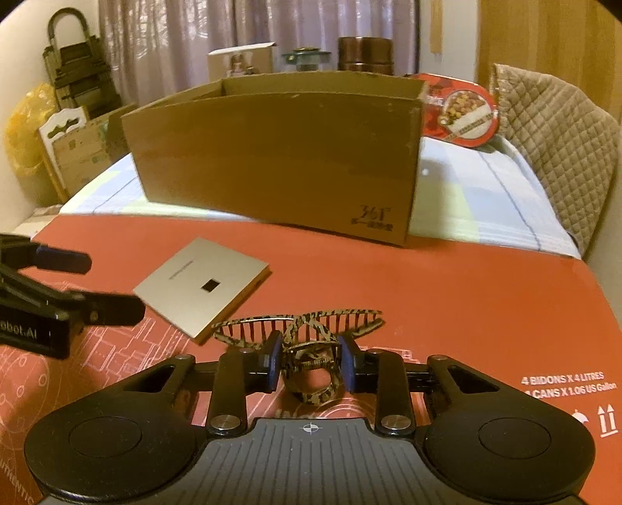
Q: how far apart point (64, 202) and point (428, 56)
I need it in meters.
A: 1.765 m
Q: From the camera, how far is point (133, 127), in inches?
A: 10.4 in
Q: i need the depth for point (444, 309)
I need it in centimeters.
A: 19.6 cm
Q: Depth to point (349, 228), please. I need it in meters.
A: 0.257 m
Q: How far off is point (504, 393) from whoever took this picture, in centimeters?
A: 5.9 cm
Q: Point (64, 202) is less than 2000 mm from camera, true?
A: yes
